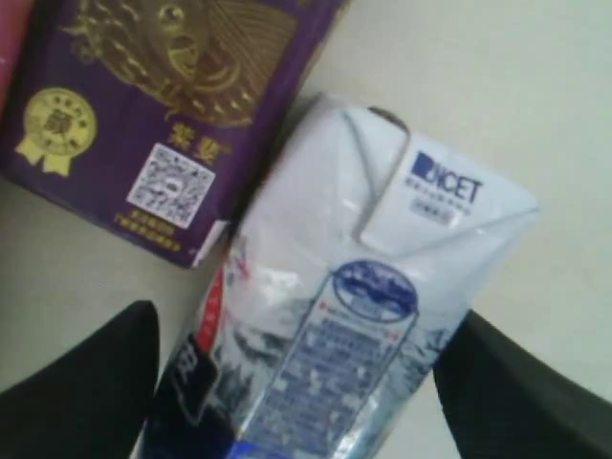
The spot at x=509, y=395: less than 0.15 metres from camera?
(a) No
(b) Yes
b
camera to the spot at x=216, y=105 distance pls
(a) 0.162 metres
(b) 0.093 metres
b
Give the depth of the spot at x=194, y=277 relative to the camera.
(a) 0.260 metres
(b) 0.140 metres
b
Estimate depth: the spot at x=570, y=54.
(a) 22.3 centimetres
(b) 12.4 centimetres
b
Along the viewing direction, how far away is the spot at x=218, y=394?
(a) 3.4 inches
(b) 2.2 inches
a
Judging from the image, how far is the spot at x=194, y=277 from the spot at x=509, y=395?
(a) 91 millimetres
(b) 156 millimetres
a
